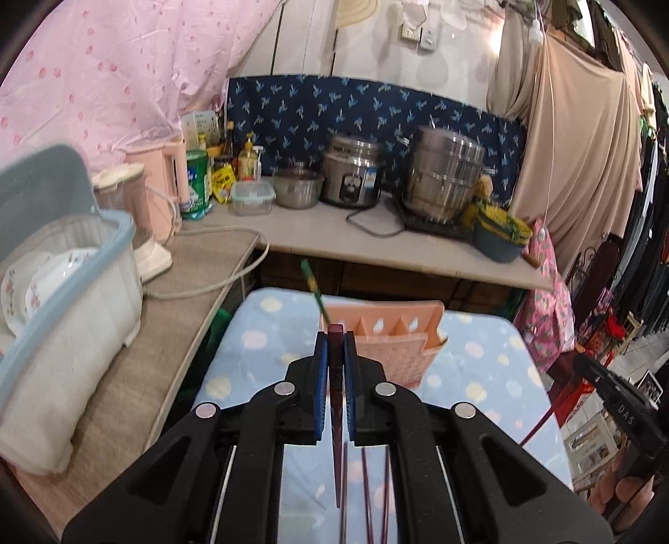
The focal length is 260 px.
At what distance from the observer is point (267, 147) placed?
1.096 m

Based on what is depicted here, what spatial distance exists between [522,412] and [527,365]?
0.143m

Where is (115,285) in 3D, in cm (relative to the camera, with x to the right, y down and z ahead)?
(-28.0, 1.7, 23.9)

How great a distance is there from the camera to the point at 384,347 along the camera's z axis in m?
0.314

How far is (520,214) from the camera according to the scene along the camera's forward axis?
3.324 ft

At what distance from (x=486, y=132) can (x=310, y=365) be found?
1319 millimetres

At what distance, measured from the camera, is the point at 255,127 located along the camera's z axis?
1.029m

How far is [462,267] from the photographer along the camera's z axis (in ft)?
2.365

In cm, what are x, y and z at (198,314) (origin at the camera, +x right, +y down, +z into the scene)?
(-23.2, 7.4, 38.9)

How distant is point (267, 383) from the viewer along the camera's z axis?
1.231ft

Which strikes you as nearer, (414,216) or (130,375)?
(130,375)

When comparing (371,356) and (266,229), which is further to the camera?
(266,229)

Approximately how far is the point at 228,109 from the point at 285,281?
865mm

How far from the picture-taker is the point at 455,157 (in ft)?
2.309

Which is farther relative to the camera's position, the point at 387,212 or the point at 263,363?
the point at 387,212

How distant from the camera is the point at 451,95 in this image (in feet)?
3.148

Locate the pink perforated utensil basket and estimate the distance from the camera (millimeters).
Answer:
[397, 347], 319 millimeters

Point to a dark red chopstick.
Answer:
(337, 440)

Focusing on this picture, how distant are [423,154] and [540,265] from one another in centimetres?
66.7
